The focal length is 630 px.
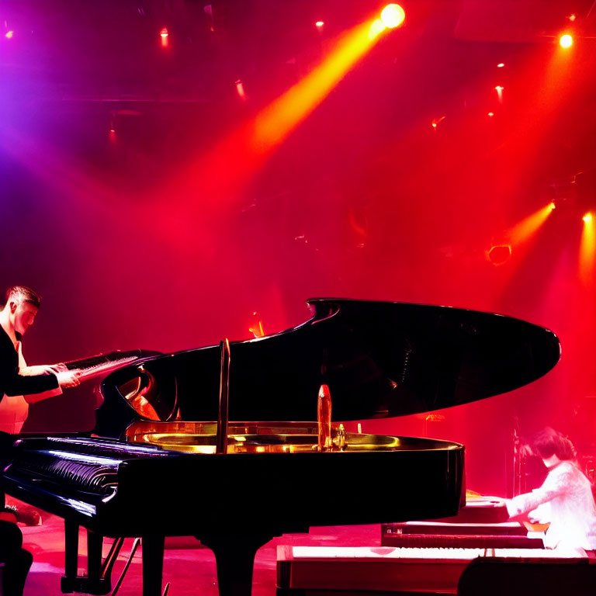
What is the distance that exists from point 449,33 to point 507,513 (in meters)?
4.21

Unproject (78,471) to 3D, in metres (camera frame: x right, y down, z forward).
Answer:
(-0.68, 0.54, 1.95)

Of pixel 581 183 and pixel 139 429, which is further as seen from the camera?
pixel 581 183

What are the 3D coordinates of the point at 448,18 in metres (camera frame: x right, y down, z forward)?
(1.35, -2.51, 5.62)

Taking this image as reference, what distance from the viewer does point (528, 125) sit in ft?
23.1

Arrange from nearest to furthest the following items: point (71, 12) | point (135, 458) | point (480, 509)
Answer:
1. point (135, 458)
2. point (480, 509)
3. point (71, 12)

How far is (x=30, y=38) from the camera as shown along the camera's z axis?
18.9ft

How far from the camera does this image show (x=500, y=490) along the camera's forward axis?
740 centimetres

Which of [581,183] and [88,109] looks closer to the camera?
[88,109]

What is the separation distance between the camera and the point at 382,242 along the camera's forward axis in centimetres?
799

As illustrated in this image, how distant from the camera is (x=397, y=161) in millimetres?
7594

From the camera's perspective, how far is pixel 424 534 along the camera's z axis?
351 centimetres

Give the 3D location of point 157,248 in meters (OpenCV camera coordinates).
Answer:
(-1.59, -0.56, 7.14)

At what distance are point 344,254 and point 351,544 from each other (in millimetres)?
3841

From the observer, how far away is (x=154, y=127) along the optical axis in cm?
687

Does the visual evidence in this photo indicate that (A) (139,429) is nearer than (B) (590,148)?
Yes

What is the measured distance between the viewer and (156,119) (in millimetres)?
6801

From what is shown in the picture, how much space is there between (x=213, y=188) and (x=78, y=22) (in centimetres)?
232

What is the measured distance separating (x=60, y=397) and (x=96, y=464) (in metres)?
4.96

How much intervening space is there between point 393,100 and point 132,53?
274 cm

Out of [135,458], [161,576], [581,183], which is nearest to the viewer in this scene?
[135,458]

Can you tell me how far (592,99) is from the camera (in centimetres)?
652

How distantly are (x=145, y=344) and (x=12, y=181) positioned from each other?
7.29 ft
